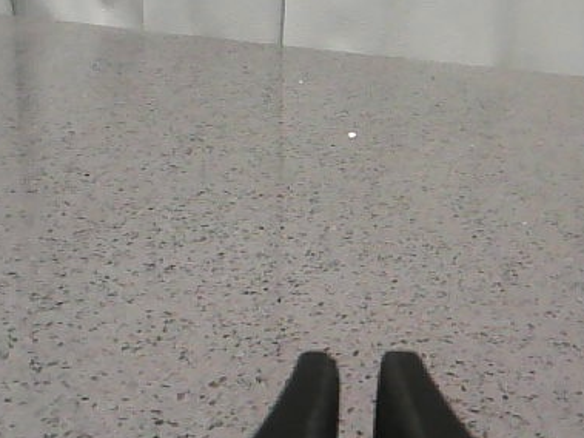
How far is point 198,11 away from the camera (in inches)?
24.46

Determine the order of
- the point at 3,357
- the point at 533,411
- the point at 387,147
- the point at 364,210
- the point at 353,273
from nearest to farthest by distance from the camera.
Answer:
1. the point at 533,411
2. the point at 3,357
3. the point at 353,273
4. the point at 364,210
5. the point at 387,147

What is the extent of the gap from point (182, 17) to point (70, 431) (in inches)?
18.09

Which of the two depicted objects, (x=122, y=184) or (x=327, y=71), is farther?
(x=327, y=71)

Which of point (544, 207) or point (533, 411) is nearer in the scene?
point (533, 411)

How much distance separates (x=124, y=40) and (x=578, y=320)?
446 millimetres

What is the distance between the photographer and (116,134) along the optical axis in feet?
1.419

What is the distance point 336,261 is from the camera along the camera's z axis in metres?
0.315

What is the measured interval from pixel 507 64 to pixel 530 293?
34.7 centimetres

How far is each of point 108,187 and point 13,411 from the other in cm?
15.5

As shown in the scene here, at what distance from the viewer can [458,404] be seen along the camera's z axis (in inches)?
9.39

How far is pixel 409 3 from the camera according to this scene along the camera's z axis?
58.5 centimetres

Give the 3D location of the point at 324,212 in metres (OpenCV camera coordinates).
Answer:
(0.015, -0.003, 0.356)

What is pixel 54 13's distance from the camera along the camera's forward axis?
65.4 cm

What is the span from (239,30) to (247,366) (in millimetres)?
420

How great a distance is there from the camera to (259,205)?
35.9 centimetres

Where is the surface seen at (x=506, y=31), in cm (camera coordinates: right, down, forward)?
(17.0, -14.9, 58.7)

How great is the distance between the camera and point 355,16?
59.6 cm

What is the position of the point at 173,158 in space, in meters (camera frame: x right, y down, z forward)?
(-0.062, -0.032, 0.407)

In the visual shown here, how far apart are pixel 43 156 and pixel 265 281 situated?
0.165m

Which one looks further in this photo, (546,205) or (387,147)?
(387,147)

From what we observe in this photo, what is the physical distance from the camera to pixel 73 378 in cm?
24.7

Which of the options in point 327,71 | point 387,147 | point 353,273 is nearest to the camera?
point 353,273
